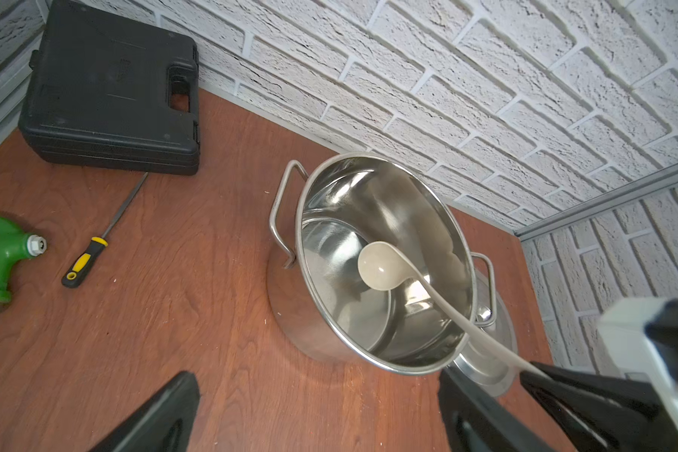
fingertip line-up move for the black plastic carry case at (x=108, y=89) ... left by 11.2 in and up by 3.7 in
gripper advance to level with the yellow-and-black handle ... 7.7 in
sideways offset of the yellow-and-black handle from fingertips ... left by 11.2 in
jaw tips to the black plastic carry case forward along the gripper's pointing direction ... 12.7 in
